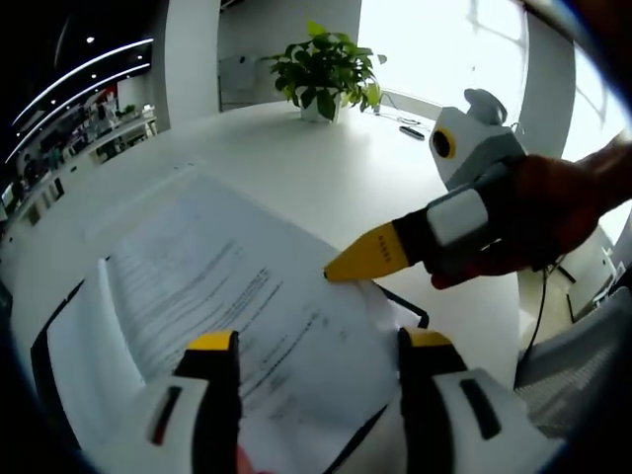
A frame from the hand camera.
The point at <265, 381> lies at a distance from the printed page located at <216, 287> of about 87 mm.
Along the camera's viewing axis, the printed page located at <216, 287> is 156 mm out.
Between the point at <405, 339> and the point at <156, 298>, the one that comes first in depth is the point at <405, 339>.
The point at <265, 381> lies at roughly 106 mm from the camera.
